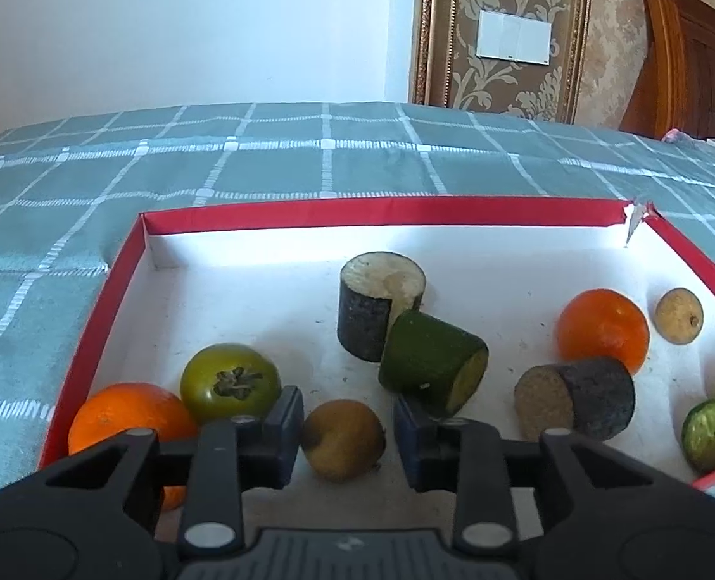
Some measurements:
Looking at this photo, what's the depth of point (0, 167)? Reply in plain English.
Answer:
15.1 inches.
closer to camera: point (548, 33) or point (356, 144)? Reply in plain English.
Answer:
It's point (356, 144).
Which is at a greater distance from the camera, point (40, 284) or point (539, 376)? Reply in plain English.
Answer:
Point (40, 284) is deeper.
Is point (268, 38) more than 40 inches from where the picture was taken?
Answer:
nope
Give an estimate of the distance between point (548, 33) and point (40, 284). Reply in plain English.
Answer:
That's roughly 36.5 inches.
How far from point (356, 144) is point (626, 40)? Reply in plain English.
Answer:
About 36.6 inches.
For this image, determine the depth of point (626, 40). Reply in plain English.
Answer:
35.1 inches.
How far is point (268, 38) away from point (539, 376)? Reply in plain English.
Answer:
That's roughly 29.6 inches.
